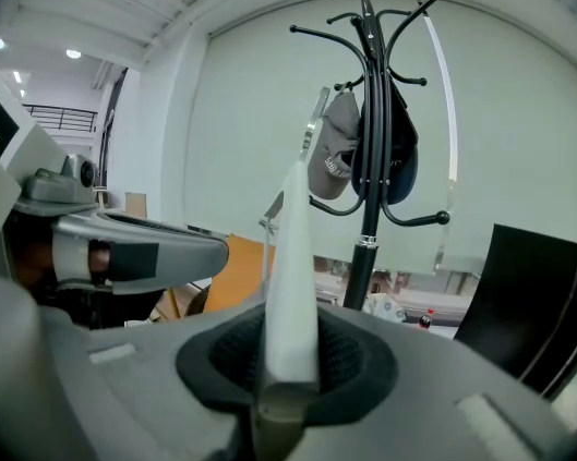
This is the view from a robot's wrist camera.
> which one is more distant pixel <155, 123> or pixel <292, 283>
pixel <155, 123>
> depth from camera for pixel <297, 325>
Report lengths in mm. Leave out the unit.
73
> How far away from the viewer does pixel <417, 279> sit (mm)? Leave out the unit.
1130
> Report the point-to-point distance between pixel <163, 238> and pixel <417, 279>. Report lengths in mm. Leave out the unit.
1590
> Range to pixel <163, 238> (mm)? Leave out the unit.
78
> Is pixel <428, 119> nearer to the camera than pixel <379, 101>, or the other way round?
pixel <379, 101>
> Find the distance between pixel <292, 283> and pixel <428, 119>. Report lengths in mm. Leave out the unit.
949
